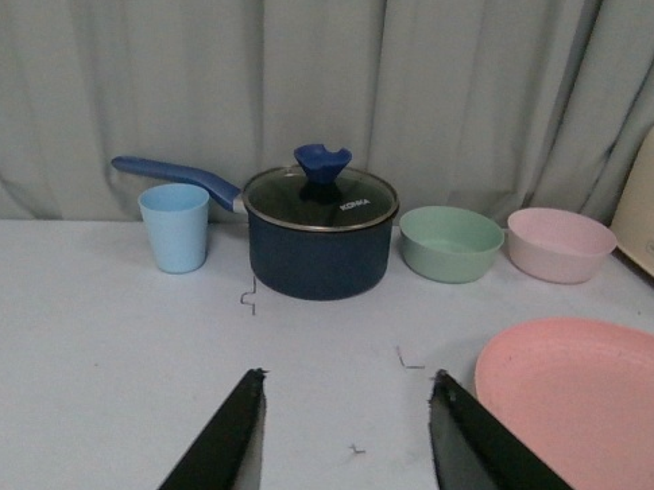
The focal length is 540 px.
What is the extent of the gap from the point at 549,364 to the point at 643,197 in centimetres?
28.7

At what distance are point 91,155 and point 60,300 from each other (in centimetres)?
18.3

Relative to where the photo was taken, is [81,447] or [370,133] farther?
[370,133]

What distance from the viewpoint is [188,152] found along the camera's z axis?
0.639 metres

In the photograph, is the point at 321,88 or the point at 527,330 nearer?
the point at 527,330

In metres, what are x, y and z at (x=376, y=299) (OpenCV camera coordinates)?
(0.053, 0.059, 0.587)

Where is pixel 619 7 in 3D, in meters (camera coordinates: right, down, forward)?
(0.300, -0.244, 0.579)

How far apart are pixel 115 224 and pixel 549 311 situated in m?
0.546

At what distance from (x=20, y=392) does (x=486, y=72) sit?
567 mm

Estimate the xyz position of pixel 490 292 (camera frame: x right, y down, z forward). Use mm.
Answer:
(181, 54, 612)

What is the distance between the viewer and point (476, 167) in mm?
684

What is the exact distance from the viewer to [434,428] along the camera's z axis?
9.7 cm

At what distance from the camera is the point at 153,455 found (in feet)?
1.265

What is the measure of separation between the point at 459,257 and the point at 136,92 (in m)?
0.400

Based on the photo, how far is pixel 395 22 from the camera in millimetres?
564

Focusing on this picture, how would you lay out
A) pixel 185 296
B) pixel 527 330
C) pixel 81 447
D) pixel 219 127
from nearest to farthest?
1. pixel 81 447
2. pixel 527 330
3. pixel 185 296
4. pixel 219 127

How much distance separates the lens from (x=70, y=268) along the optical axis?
60.8 cm

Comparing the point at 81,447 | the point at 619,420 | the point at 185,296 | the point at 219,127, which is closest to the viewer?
the point at 81,447

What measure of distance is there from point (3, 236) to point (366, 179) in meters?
0.469

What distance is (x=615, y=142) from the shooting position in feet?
2.215

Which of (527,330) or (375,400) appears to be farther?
(527,330)

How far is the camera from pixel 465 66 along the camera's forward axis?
59.6 centimetres

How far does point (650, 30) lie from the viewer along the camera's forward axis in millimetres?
595
